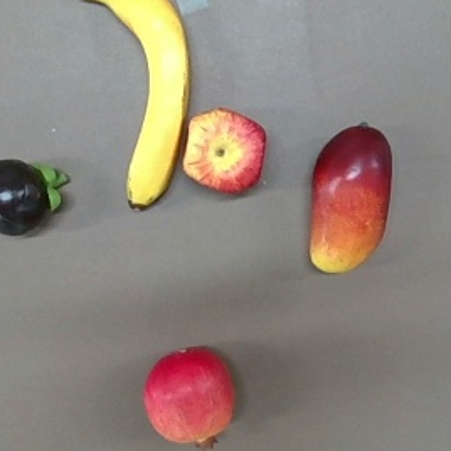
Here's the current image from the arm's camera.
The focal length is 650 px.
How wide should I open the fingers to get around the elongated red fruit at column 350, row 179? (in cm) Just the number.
6.0
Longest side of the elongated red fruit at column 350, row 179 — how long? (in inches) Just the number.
4.5
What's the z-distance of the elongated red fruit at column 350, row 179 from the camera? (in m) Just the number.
0.509
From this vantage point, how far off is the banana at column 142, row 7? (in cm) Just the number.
51.4
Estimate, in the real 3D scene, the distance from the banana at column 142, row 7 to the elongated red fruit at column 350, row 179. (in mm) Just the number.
213
